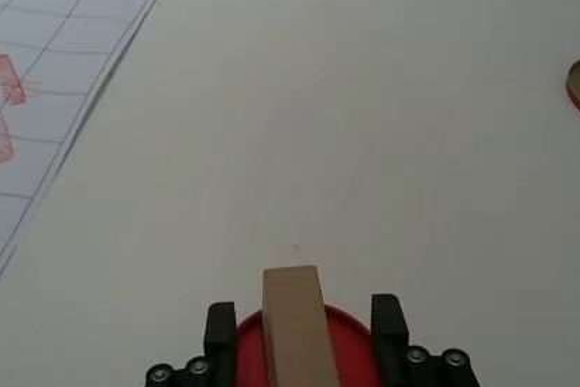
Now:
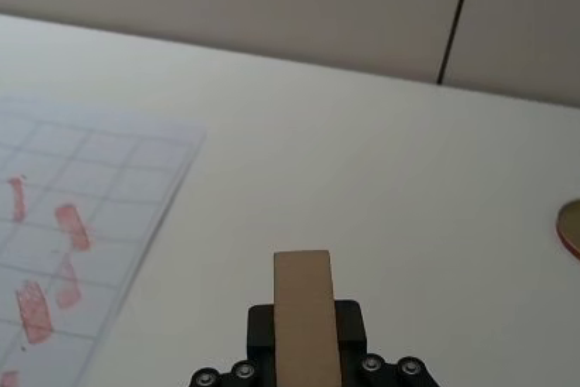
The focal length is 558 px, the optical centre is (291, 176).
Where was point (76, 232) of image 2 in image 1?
[10, 84]
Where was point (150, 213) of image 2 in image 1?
[98, 65]
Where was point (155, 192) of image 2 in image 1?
[105, 43]
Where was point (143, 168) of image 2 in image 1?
[91, 17]
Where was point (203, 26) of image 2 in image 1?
out of view
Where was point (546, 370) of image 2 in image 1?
[554, 232]
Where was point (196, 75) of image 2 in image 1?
out of view
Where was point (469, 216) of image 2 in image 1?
[468, 73]
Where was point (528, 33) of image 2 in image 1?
out of view
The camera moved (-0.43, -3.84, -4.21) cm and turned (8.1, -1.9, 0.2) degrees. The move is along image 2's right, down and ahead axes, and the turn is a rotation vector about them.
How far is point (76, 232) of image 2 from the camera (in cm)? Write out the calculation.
Match in image 1: (10, 84)
Lens distortion: small
With the camera's turn undone = (10, 84) rotated by (-8.1, 1.9, -0.2) degrees = (36, 165)
Parallax in y = 165 - 232 = -67 px
Pixels from centre = 165 - 176 = -11 px
Depth = (focal length × move down - pixels from centre × move ahead) / parallax = (558 × (-3.84) - (-11) × (-4.21)) / (-67) = (-2142.72 - 46.31) / (-67) = -2189.03 / (-67) = 32.7 cm
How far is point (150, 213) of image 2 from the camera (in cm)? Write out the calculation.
Match in image 1: (98, 65)
Lens distortion: small
With the camera's turn undone = (98, 65) rotated by (-8.1, 1.9, -0.2) degrees = (121, 147)
Parallax in y = 147 - 213 = -66 px
Pixels from centre = 147 - 176 = -29 px
Depth = (focal length × move down - pixels from centre × move ahead) / parallax = (558 × (-3.84) - (-29) × (-4.21)) / (-66) = (-2142.72 - 122.09) / (-66) = -2264.81 / (-66) = 34.3 cm
